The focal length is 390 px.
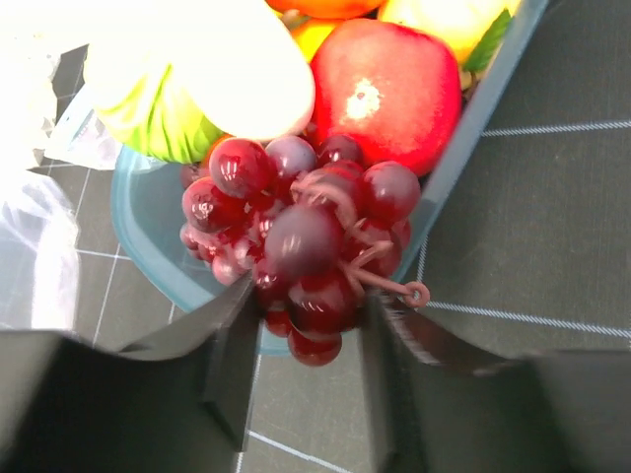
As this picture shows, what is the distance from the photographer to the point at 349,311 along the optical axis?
0.123 m

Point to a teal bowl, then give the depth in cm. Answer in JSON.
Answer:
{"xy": [149, 246], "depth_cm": 25.7}

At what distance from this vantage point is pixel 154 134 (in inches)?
9.16

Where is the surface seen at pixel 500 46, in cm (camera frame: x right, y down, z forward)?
(9.3, -9.6, 19.5)

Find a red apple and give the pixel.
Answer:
(389, 95)

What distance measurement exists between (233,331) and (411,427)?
0.161 ft

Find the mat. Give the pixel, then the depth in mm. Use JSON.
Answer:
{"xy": [532, 227], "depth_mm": 209}

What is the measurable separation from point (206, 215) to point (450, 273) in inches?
5.81

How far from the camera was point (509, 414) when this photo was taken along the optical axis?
0.043 metres

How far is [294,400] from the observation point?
258mm

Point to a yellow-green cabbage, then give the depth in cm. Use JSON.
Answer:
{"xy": [163, 123], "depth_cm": 22.9}

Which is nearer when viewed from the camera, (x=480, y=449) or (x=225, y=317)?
(x=480, y=449)

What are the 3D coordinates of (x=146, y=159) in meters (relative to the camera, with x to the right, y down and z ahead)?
(-0.132, -0.059, 0.297)

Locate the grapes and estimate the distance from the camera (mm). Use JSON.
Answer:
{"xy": [306, 246], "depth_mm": 118}

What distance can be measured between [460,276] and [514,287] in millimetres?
28

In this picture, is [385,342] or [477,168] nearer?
[385,342]

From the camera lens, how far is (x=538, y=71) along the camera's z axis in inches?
8.90

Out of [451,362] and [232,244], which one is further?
[232,244]

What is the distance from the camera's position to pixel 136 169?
0.956 ft

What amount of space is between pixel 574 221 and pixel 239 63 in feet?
0.612

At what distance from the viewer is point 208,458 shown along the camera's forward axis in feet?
0.274

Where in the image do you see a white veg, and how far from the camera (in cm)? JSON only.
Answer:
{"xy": [198, 54], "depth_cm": 17.9}

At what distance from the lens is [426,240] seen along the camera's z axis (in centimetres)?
23.7
